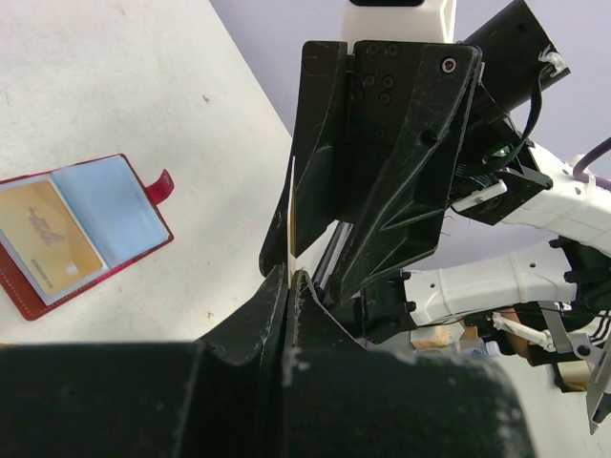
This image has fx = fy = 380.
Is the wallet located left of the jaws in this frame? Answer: Yes
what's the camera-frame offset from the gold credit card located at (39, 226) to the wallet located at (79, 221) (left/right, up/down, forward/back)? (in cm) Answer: right by 1.5, up by 0.5, forward by 2.8
